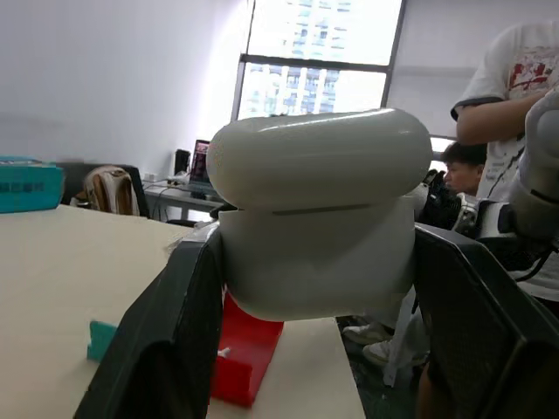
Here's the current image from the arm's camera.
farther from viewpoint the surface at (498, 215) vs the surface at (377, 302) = surface at (498, 215)
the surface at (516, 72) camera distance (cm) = 84
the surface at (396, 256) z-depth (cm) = 9
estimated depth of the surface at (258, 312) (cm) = 9
